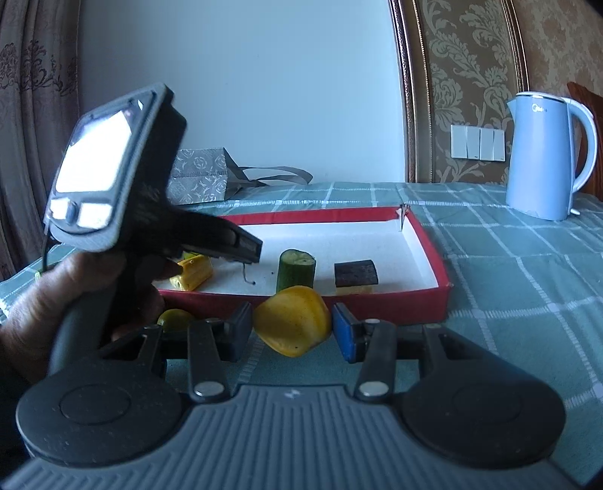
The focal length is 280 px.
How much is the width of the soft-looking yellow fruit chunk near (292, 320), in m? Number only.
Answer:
0.037
